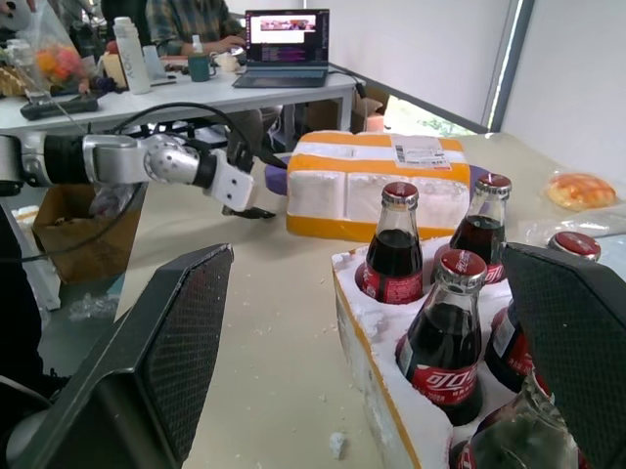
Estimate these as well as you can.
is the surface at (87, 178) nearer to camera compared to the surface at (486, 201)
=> No.
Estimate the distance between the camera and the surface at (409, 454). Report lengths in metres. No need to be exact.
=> 0.23
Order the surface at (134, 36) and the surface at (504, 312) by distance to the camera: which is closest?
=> surface at (504, 312)
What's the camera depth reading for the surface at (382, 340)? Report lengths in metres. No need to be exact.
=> 0.28
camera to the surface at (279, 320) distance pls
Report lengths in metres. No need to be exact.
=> 0.42
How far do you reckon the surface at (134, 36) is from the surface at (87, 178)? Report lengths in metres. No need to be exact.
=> 1.06
